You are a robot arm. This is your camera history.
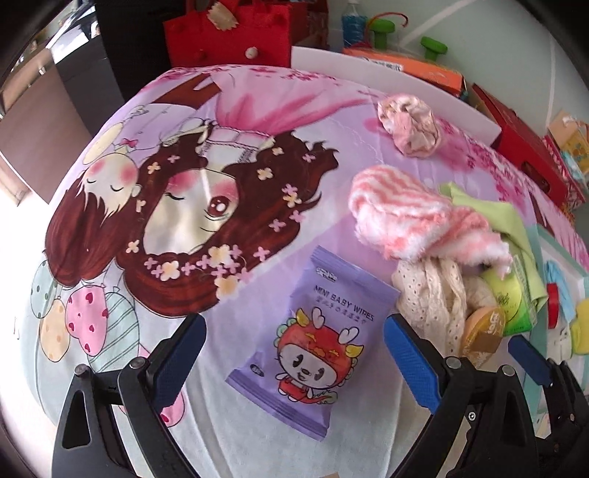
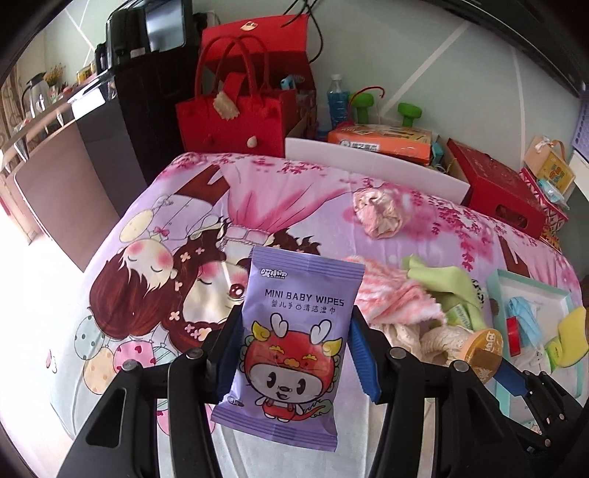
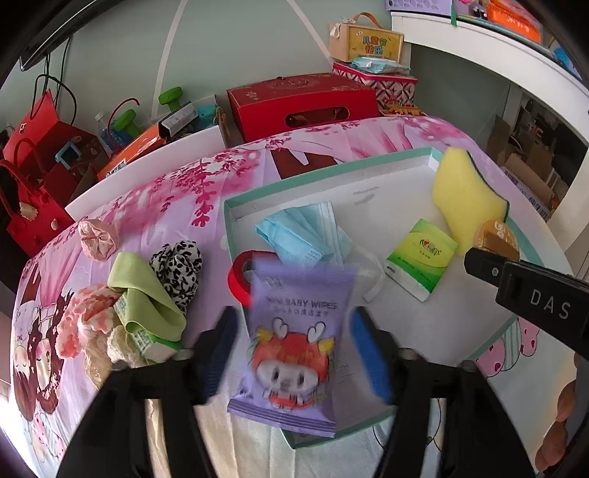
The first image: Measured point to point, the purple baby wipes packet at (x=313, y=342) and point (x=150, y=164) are 0.208 m apart.
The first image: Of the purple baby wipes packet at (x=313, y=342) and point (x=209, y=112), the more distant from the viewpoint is point (x=209, y=112).
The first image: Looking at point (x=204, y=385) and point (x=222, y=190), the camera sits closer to point (x=204, y=385).
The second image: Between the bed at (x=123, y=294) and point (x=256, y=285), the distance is 0.239 m.
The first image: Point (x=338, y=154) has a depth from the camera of 0.195 m.
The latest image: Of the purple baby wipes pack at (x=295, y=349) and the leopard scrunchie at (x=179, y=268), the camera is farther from the leopard scrunchie.
